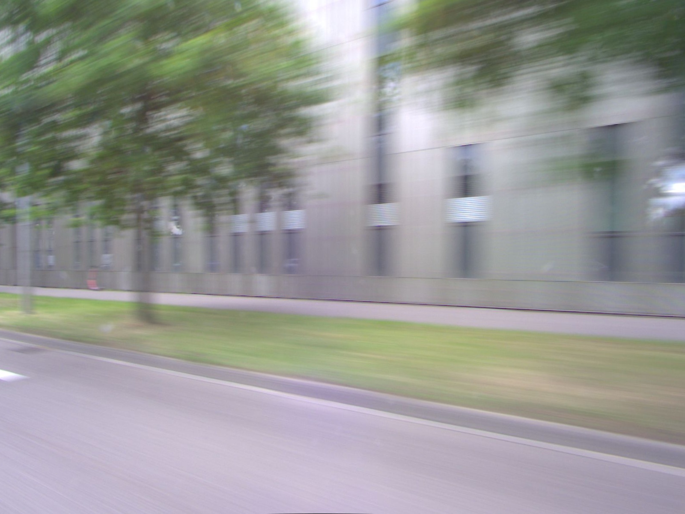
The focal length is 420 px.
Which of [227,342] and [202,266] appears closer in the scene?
[227,342]

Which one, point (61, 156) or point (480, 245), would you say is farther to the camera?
point (480, 245)

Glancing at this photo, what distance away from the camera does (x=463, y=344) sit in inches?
288

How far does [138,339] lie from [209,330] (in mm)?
1341

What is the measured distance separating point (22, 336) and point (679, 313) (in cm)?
1436

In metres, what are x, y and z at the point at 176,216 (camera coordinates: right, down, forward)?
(-7.45, -1.75, 18.46)

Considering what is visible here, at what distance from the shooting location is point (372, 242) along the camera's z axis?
13.6 metres

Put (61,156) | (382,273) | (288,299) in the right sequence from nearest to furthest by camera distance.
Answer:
(61,156), (382,273), (288,299)

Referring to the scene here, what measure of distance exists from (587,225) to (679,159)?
7.49 feet

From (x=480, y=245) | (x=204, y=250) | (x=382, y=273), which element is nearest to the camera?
(x=480, y=245)

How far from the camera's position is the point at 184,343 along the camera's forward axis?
6.98 m

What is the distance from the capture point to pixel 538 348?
7020mm

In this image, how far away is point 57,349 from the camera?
746 centimetres

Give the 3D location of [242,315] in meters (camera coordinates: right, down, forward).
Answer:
(-2.64, 1.46, 10.84)

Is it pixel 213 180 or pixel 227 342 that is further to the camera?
pixel 213 180

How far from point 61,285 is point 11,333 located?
1630 cm

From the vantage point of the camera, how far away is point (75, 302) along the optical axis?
14.5 meters

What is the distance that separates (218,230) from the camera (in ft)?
54.5

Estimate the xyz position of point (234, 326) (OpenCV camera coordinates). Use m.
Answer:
(-2.34, 1.44, 8.94)

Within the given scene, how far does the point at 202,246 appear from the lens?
17371 mm

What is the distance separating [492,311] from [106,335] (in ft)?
30.5

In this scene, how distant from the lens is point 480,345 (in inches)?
287

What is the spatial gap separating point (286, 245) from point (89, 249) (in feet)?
42.0
